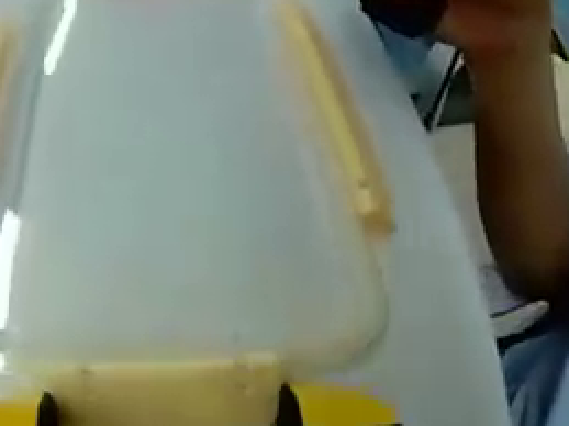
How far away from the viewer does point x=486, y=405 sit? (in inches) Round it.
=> 6 in
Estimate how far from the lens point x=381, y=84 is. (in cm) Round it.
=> 22 cm
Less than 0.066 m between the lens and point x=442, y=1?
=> No
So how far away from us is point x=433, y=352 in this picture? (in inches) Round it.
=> 6 in
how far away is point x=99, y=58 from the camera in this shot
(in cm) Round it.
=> 19 cm
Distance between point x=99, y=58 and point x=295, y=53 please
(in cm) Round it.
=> 9 cm
